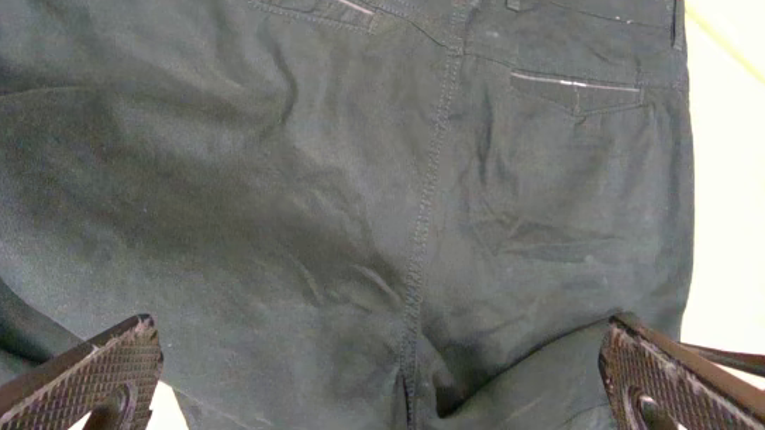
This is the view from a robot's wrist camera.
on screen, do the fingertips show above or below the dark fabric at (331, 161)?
below
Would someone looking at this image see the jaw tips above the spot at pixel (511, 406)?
yes
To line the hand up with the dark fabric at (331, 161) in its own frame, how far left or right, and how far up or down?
left 1.3 inches; down 1.7 inches
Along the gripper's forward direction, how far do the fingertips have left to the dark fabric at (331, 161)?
7.5 inches
